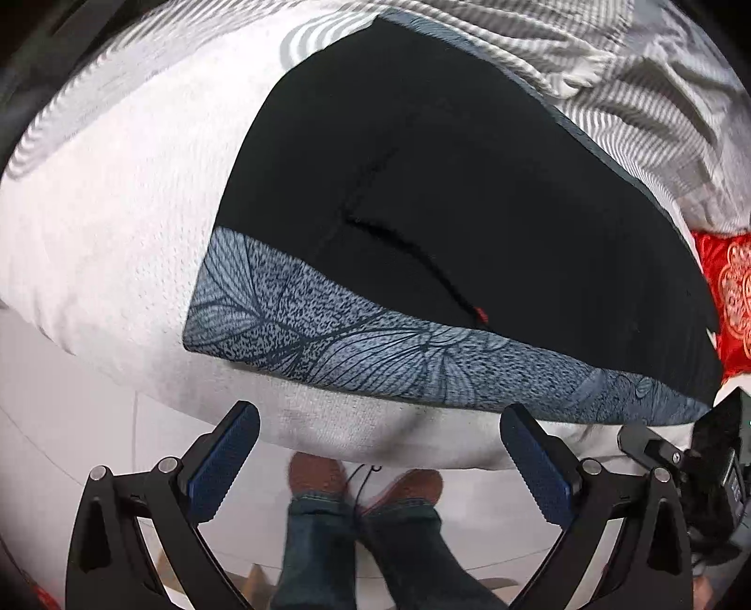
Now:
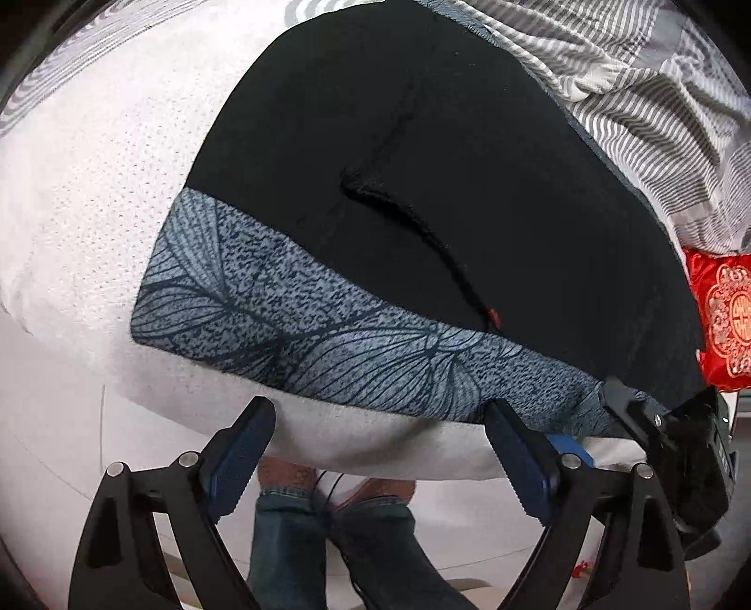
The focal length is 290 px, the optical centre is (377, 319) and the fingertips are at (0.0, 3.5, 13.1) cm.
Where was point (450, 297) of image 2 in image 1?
[440, 300]
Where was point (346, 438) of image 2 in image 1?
[358, 426]
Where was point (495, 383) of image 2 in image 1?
[483, 372]
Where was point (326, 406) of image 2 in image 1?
[342, 396]
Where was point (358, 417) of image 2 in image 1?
[370, 406]
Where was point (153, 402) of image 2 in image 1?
[192, 405]
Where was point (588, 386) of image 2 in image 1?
[583, 373]
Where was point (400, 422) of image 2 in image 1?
[406, 408]
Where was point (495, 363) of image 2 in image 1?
[482, 355]
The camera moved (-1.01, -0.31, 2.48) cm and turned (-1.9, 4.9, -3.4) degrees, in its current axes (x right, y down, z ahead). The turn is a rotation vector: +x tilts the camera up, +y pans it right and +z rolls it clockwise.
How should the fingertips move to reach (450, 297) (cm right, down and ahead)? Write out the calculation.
In image 1: (440, 300)
Lens distortion: small
Corrected for the turn = (440, 300) rotated by (1.9, -4.9, 3.4) degrees = (416, 294)
Shift in x = 416 - 450 = -34 px
Pixels from centre = 416 - 377 = 39 px
Depth = (focal length × move right - pixels from centre × move ahead) / shift = (290 × (-1.01) - 39 × 2.48) / (-34) = (-292.9 - 96.72) / (-34) = -389.62 / (-34) = 11.5 cm
Right of the camera = (x - centre x) × depth / focal length = (450 - 377) × 11.5 / 290 = 2.9 cm
Down from the camera = (y - centre y) × depth / focal length = (297 - 319) × 11.5 / 290 = -0.9 cm
Offset = (right, down, depth) - fingertips = (2.9, -0.9, 11.5) - (0.0, 3.5, 13.1) = (2.9, -4.4, -1.6) cm
Would the fingertips close on that exact spot? no
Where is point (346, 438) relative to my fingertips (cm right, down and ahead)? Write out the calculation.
In image 1: (358, 426)
Lens distortion: small
Corrected for the turn = (358, 426) rotated by (1.9, -4.9, 3.4) degrees = (327, 414)
Shift in y = 414 - 438 = -24 px
Pixels from centre = 414 - 319 = 95 px
Depth = (focal length × move down - pixels from centre × move ahead) / shift = (290 × (-0.31) - 95 × 2.48) / (-24) = (-89.9 - 235.6) / (-24) = -325.5 / (-24) = 13.6 cm
Right of the camera ≈ -1.6 cm
Down from the camera ≈ 6.0 cm
Offset = (right, down, depth) - fingertips = (-1.6, 6.0, 13.6) - (0.0, 3.5, 13.1) = (-1.6, 2.5, 0.5) cm
Would the fingertips close on that exact spot? no
